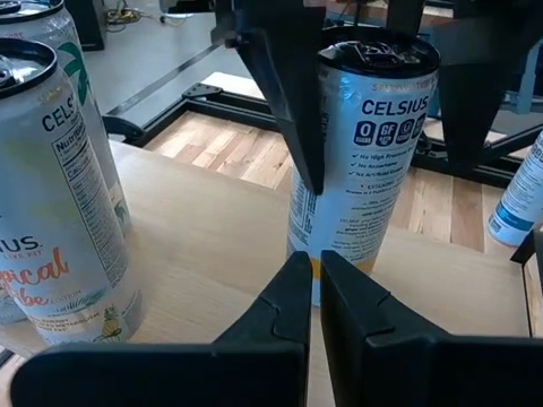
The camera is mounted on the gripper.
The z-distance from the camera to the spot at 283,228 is 29 cm.
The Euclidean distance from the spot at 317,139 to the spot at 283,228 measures 15 cm.
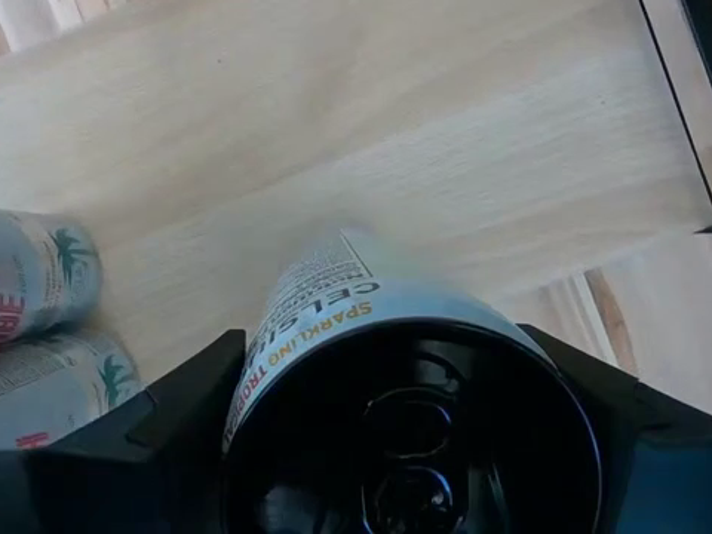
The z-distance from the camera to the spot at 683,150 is 23 cm.
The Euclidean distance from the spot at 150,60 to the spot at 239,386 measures 20 cm.
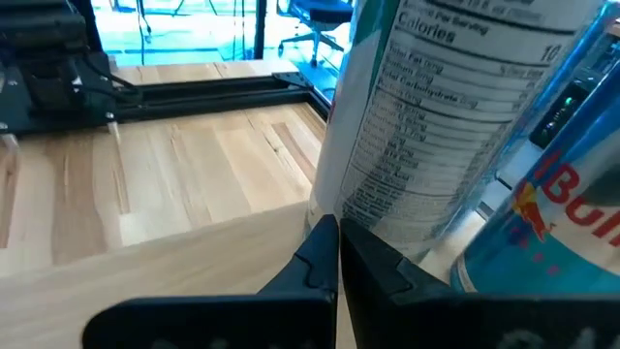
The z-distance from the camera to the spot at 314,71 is 283 cm.
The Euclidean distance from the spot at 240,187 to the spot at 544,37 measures 35 cm.
